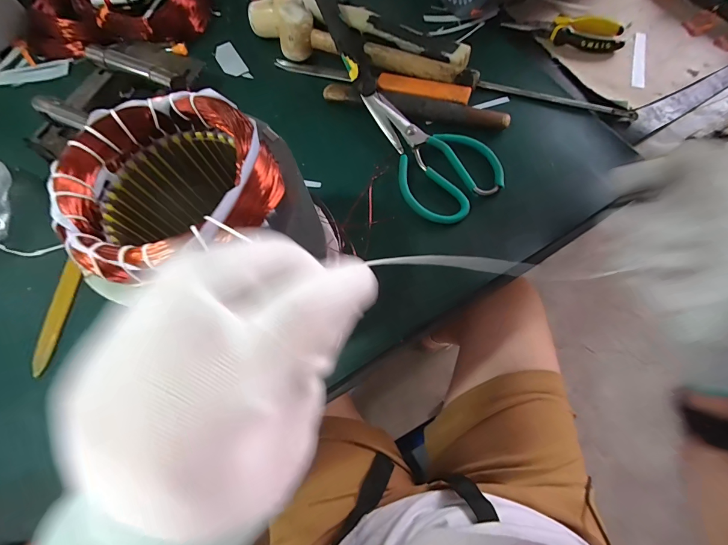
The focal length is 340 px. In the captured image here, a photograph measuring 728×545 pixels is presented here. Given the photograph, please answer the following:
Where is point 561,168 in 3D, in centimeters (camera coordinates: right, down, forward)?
(22.9, -12.1, 38.9)

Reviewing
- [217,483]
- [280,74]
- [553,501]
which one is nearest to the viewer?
[217,483]

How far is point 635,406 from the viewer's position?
0.876 metres

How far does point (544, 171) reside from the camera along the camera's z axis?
385 millimetres

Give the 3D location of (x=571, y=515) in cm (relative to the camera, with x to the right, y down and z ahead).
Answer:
(25.4, 29.7, 41.7)

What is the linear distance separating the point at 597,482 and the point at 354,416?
2.852 feet

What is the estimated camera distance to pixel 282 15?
43.0 centimetres

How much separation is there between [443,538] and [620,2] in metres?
0.740

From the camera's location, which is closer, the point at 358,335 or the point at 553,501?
the point at 358,335

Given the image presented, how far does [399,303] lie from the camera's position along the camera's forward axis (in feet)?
1.136

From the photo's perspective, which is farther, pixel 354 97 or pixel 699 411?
pixel 354 97

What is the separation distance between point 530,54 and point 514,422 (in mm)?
516

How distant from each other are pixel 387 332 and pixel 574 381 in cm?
111.6

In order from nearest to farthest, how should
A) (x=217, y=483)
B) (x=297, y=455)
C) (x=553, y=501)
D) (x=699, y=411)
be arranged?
(x=217, y=483), (x=297, y=455), (x=699, y=411), (x=553, y=501)

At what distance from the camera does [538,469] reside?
17.52 inches

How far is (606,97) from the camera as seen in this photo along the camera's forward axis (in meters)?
0.423

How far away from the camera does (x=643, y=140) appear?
415 mm

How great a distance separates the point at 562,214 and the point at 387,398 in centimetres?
84.3

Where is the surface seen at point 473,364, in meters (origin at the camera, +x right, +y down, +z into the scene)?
(0.181, 0.151, 0.564)

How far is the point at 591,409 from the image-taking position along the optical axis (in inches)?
39.54

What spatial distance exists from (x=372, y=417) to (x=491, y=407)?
64.8 centimetres

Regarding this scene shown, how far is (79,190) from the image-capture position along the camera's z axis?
21.8cm

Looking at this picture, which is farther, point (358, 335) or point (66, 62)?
point (66, 62)
